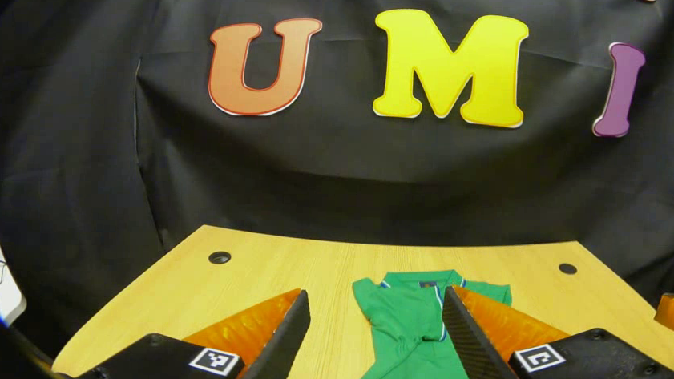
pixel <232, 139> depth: 0.57 m
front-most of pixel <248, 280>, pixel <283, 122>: Pixel <248, 280>
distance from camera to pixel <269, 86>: 0.51 m
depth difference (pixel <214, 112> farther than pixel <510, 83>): 0.15 m
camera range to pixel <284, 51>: 0.48 m
